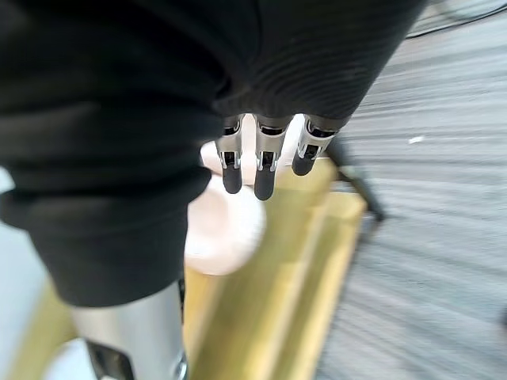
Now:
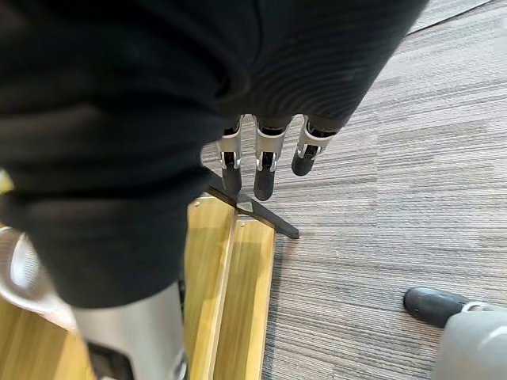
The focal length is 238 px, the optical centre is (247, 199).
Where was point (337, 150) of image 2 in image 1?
[459, 122]
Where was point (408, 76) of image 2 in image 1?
out of view
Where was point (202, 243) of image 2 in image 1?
[290, 203]
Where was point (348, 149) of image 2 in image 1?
[476, 122]
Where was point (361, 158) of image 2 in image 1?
[492, 135]
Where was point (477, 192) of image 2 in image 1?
out of view
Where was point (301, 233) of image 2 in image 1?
[391, 216]
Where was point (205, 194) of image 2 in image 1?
hidden
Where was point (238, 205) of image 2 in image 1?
[342, 168]
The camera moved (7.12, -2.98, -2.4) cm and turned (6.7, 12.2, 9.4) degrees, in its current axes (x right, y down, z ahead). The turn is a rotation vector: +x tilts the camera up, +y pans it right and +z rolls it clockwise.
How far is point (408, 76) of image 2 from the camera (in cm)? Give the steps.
In image 1: out of view, so can't triangulate
Depth ≈ 58.8 cm
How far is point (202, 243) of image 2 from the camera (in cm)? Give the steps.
In image 1: (290, 203)
Lens distortion: small
With the camera's turn undone = (290, 203) rotated by (-6.7, -12.2, -9.4) degrees = (242, 228)
Disparity in x = 242 - 202 = 40 px
Pixels from centre = 242 - 247 = -5 px
Depth = (focal length * move right - pixels from centre * move ahead) / disparity = (238 * 7.12 - (-5) * (-2.4)) / 40 = (1694.56 - 12) / 40 = 1682.56 / 40 = 42.1 cm
